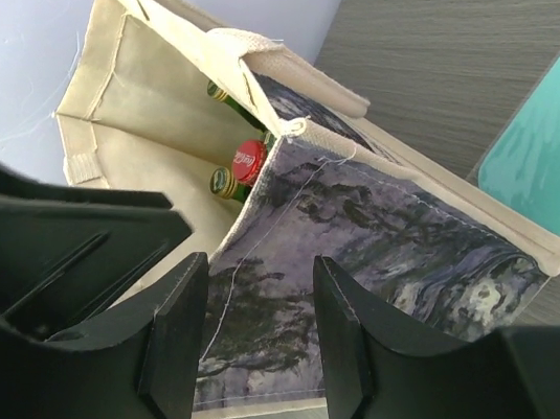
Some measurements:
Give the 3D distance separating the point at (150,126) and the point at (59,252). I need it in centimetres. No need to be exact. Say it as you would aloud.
thirty centimetres
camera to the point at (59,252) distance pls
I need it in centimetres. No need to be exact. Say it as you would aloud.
sixteen centimetres
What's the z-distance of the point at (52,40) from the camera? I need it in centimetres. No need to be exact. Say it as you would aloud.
forty-four centimetres
